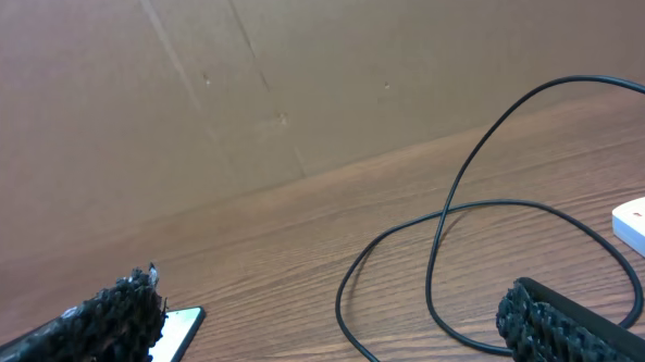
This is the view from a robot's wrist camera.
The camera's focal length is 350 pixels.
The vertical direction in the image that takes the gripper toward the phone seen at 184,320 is down.
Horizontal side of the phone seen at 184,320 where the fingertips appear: right
